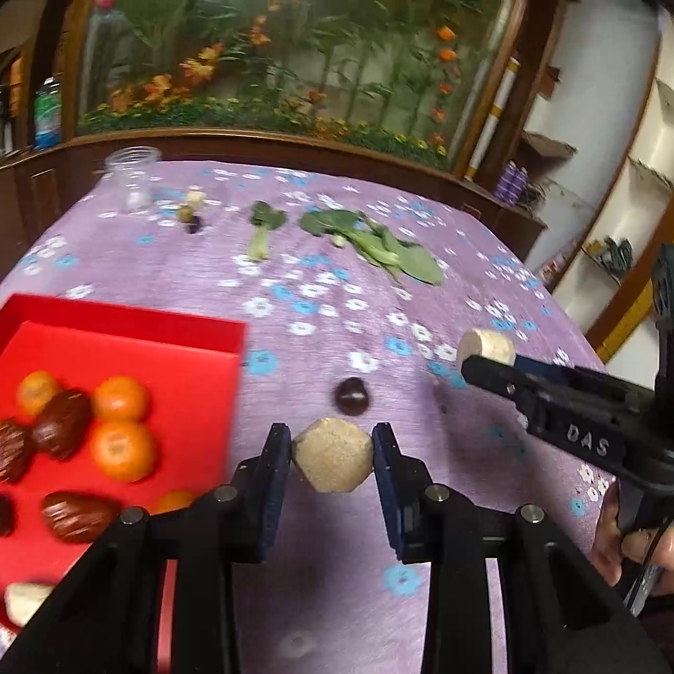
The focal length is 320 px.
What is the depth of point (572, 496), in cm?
21.5
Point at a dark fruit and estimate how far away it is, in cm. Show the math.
Pixel: (351, 394)
Edges: (344, 380), (358, 415)
Apparent size = sqrt((358 - 344)^2 + (415 - 380)^2) = 38 px
Physical size ≈ 2.6 cm
Depth = focal length * physical size / apparent size = 320 * 2.6 / 38 = 21.9 cm
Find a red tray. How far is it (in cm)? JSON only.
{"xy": [187, 359], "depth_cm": 22.3}
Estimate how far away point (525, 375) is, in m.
0.14
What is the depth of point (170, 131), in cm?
88.6
